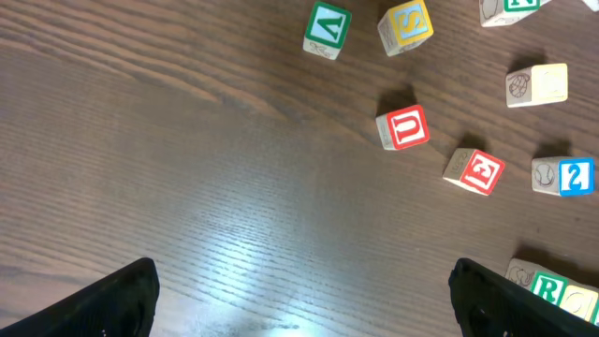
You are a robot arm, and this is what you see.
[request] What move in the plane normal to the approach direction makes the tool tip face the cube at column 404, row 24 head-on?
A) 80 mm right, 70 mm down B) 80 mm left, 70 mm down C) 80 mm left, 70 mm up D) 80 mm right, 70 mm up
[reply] D) 80 mm right, 70 mm up
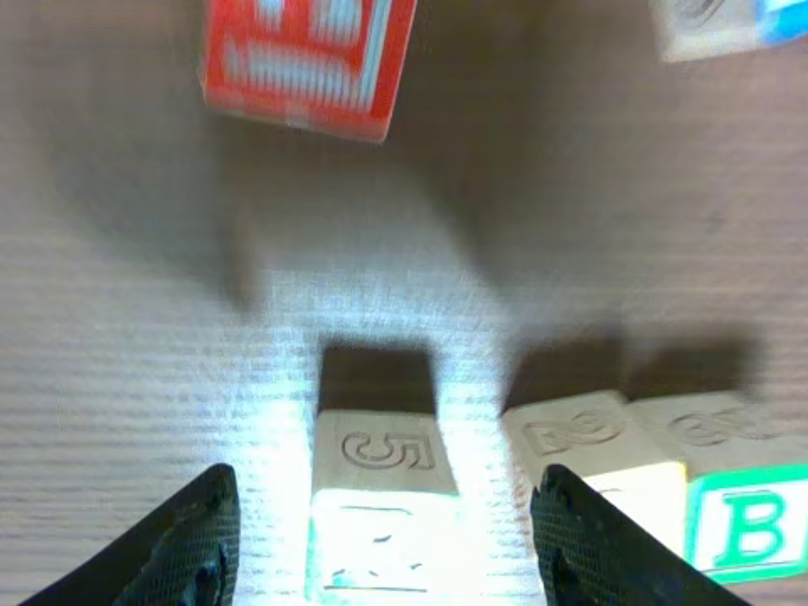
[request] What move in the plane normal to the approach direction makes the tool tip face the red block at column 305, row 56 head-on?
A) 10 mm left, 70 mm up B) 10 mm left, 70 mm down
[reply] A) 10 mm left, 70 mm up
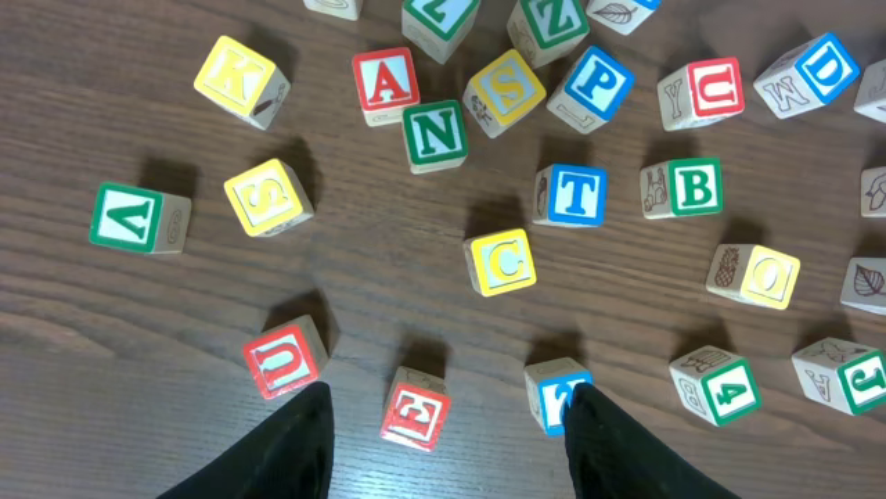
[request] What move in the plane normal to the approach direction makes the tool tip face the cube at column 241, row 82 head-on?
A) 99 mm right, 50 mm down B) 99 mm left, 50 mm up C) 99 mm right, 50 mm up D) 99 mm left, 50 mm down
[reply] B) 99 mm left, 50 mm up
